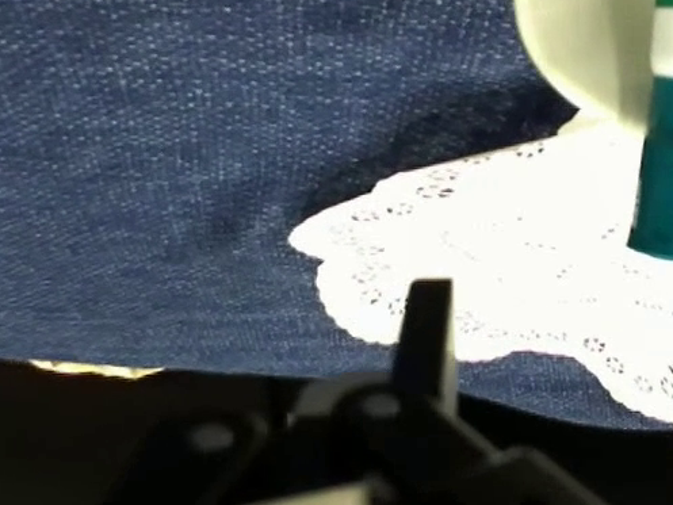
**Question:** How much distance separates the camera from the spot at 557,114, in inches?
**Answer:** Its depth is about 13.3 in.

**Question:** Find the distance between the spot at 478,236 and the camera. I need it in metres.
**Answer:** About 0.406 m from the camera.

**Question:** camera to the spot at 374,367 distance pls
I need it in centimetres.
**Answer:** Roughly 56.0 cm from the viewpoint.

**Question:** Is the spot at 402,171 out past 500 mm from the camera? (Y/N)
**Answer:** N

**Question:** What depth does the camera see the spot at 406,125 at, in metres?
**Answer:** Around 0.353 m.

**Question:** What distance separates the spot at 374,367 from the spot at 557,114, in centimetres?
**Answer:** Best guess: 25.5 cm.

